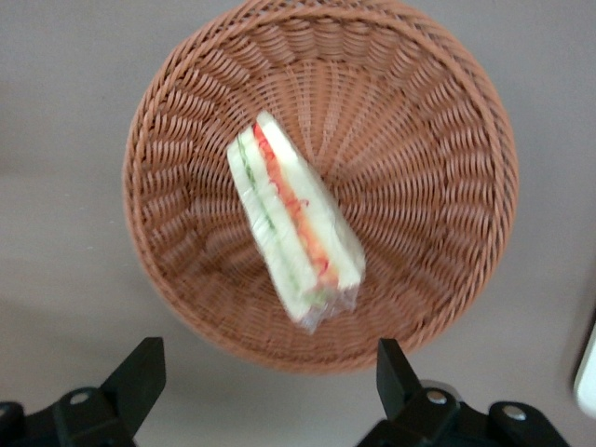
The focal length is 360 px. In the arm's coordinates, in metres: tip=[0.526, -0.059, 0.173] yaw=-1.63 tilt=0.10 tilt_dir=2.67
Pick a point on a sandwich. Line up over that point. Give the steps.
Sandwich: pixel (292, 223)
Where the gripper would land: (283, 292)
Offset right in the image ~ 0.005 m
Offset up in the image ~ 0.036 m
Image right, in the arm's axes = (cos(yaw), sin(yaw)) = (cos(-1.63), sin(-1.63)) = (-0.059, -0.998)
Image up, in the arm's axes = (-sin(yaw), cos(yaw)) = (0.998, -0.059)
Move = offset right * image right + offset up * image up = 0.005 * (-0.059, -0.998) + 0.036 * (0.998, -0.059) = (0.036, -0.007) m
Target = tip + move = (0.526, -0.059) + (0.036, -0.007) = (0.562, -0.066) m
Distance to move = sqrt(0.036**2 + (-0.007)**2) = 0.037 m
Lined up before moving (within 0.02 m)? 0.037 >= 0.02, so no
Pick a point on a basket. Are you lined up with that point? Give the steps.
Basket: pixel (185, 112)
Where the gripper would land: (283, 292)
Offset right in the image ~ -0.080 m
Offset up in the image ~ 0.108 m
Image right, in the arm's axes = (cos(yaw), sin(yaw)) = (cos(-1.63), sin(-1.63)) = (-0.059, -0.998)
Image up, in the arm's axes = (-sin(yaw), cos(yaw)) = (0.998, -0.059)
Move = offset right * image right + offset up * image up = -0.080 * (-0.059, -0.998) + 0.108 * (0.998, -0.059) = (0.113, 0.073) m
Target = tip + move = (0.526, -0.059) + (0.113, 0.073) = (0.639, 0.014) m
Distance to move = sqrt(0.113**2 + 0.073**2) = 0.135 m
Lined up (within 0.02 m)? 0.135 >= 0.02, so no
